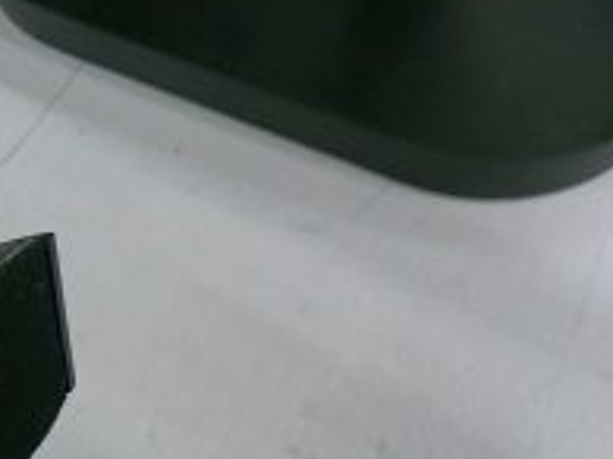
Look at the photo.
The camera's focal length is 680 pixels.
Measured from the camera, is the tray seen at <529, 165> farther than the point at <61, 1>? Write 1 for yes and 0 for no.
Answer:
0
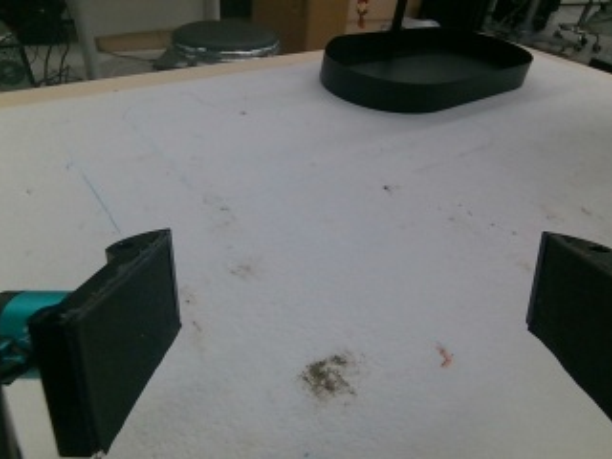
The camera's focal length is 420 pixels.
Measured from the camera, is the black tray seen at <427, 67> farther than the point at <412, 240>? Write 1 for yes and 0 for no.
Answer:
1
